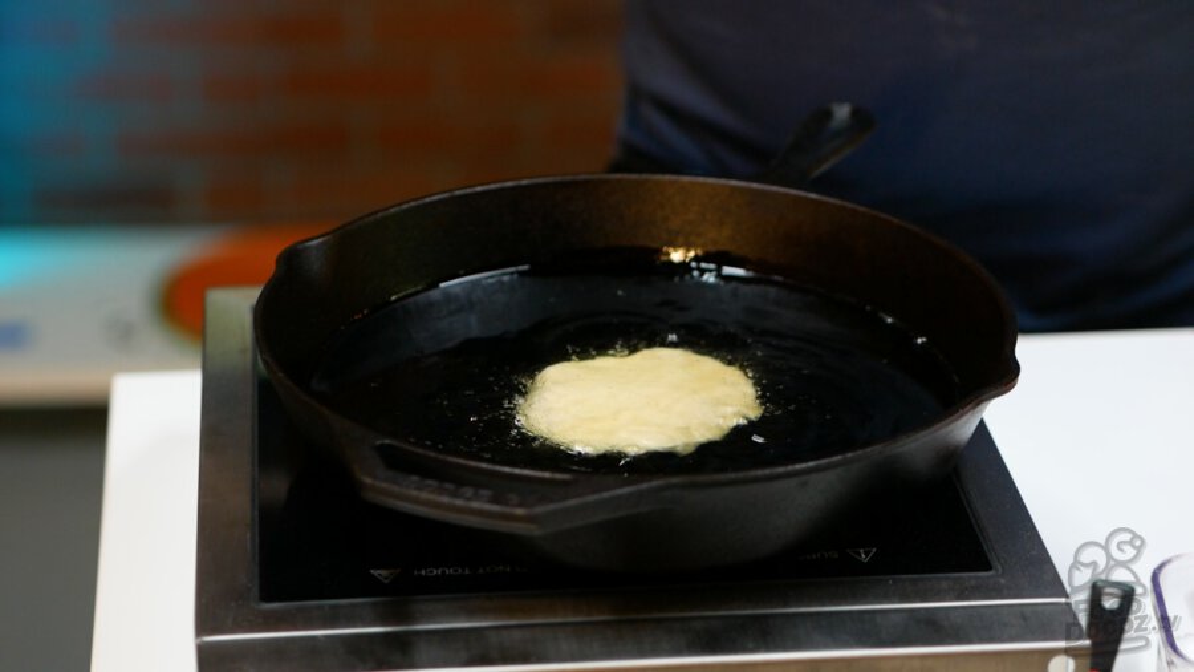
1. distance the fry bread dough at pixel column 638, row 401 and the cast iron skillet at pixel column 637, row 278
A. 0.127 metres B. 0.438 metres C. 0.236 metres D. 0.069 metres
A. 0.127 metres
2. distance pixel column 973, row 569 and pixel column 983, row 44
A. 0.897 metres B. 1.815 metres C. 0.443 metres
C. 0.443 metres
3. distance pixel column 812, row 75 and pixel column 1097, row 352
A. 0.640 metres B. 0.426 metres C. 0.283 metres
C. 0.283 metres
